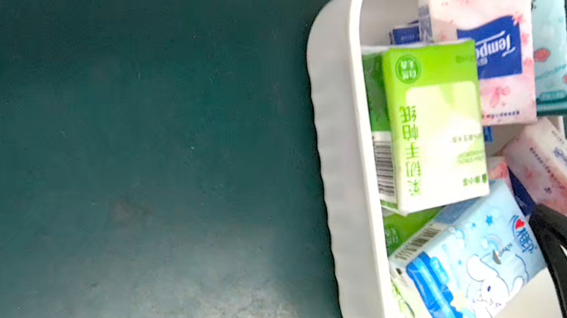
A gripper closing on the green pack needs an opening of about 5.1 centimetres.
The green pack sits 21.1 centimetres from the camera.
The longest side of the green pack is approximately 7.2 centimetres.
